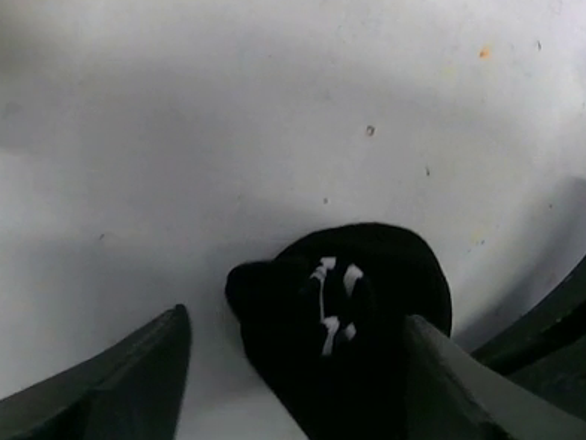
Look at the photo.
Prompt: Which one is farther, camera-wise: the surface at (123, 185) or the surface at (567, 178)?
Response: The surface at (567, 178).

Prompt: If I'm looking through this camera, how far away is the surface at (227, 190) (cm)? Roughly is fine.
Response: Approx. 15 centimeters.

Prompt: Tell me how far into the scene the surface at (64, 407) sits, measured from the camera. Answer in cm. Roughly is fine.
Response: Approx. 8 centimeters.

